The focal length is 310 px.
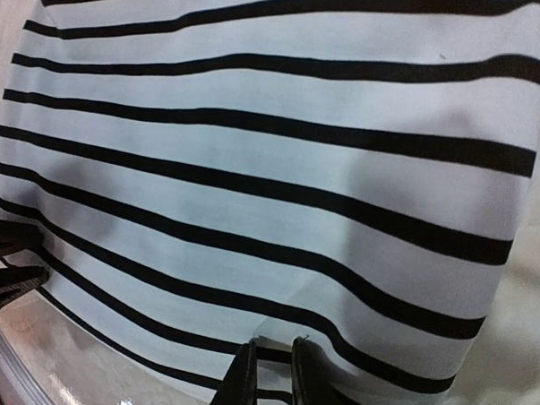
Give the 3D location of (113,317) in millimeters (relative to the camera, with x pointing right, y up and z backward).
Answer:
(-85, -62, -143)

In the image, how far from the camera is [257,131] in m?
0.103

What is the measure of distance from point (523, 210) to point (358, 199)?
0.055 m

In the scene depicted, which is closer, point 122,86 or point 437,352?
point 437,352

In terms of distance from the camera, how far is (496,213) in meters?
0.076

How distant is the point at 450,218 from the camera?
80mm

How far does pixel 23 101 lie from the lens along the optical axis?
0.487 feet

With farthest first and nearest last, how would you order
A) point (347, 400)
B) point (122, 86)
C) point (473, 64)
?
point (122, 86) → point (347, 400) → point (473, 64)

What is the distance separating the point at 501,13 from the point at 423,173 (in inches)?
2.28

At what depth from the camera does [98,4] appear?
0.392ft

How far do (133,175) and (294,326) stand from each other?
0.092 meters

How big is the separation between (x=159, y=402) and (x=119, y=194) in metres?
0.123

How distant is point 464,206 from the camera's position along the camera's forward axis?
7.8 cm

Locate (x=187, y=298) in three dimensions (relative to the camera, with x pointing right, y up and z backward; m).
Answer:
(-0.034, -0.040, -0.120)

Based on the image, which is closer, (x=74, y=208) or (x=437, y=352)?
(x=437, y=352)

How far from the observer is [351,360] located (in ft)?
0.318

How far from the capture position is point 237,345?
0.373 ft

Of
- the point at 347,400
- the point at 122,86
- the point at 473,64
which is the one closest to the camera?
the point at 473,64

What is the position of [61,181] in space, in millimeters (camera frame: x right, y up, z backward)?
(-118, 12, -145)

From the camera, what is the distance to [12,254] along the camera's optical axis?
0.132 meters

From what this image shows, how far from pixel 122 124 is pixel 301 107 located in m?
0.084

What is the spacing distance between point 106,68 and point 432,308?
175mm

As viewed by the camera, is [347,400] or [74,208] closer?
[347,400]
